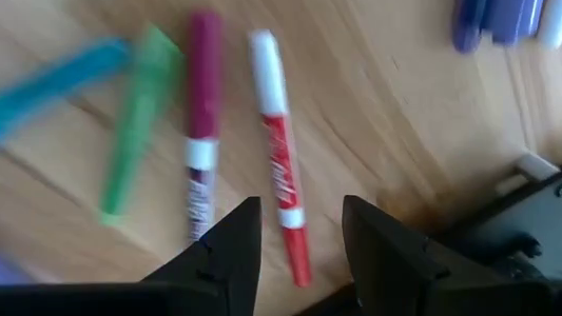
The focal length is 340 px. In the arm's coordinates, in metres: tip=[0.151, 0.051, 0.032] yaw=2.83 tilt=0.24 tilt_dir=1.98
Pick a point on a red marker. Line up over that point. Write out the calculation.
Red marker: pixel (279, 176)
Going straight down, the gripper lands at: (280, 143)
Gap right in the image ≈ 0.000 m
Gap up in the image ≈ -0.018 m
Image right, in the arm's axes = (cos(yaw), sin(yaw)) = (cos(2.83), sin(2.83)) = (-0.952, 0.307)
Image up, in the arm's axes = (-sin(yaw), cos(yaw)) = (-0.307, -0.952)
Move = gap right × image right + gap up × image up = 0.000 × (-0.952, 0.307) + (-0.018) × (-0.307, -0.952) = (0.006, 0.017) m
New position = tip + move = (0.151, 0.051) + (0.006, 0.017) = (0.157, 0.068) m
Length of the move = √(0.006² + 0.017²) = 0.018 m
Already lined up (within 0.02 m)? 0.018 < 0.02, so yes
